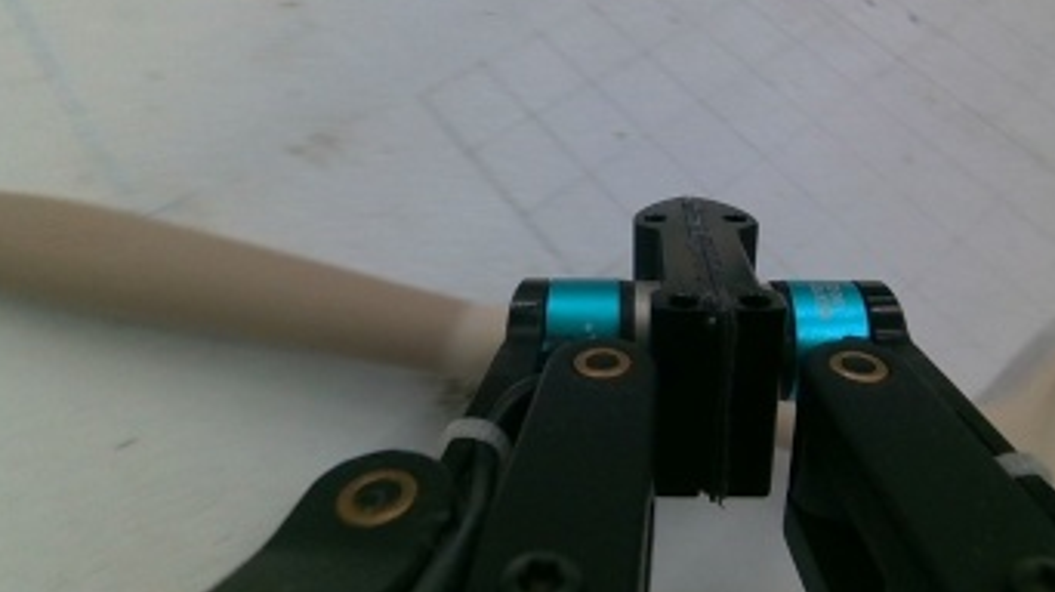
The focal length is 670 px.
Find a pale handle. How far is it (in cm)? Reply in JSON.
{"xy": [75, 254], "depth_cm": 13.7}
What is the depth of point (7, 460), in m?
0.123
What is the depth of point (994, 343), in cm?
14.8
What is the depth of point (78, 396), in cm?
13.0
